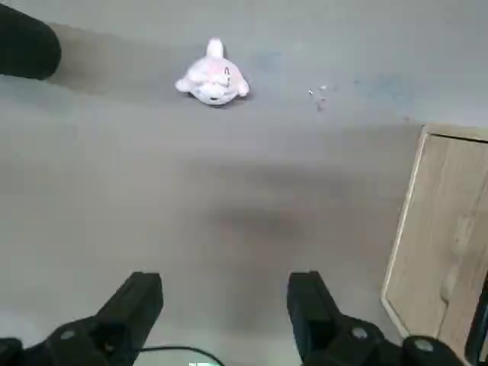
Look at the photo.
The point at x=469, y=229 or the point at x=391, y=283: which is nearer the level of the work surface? The point at x=391, y=283
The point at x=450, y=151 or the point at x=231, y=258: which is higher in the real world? The point at x=450, y=151
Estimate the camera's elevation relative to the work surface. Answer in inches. ~20.1 in
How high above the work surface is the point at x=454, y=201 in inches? ~4.8 in
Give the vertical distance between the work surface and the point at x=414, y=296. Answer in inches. ~3.5 in
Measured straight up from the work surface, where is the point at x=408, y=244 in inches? ~1.5 in
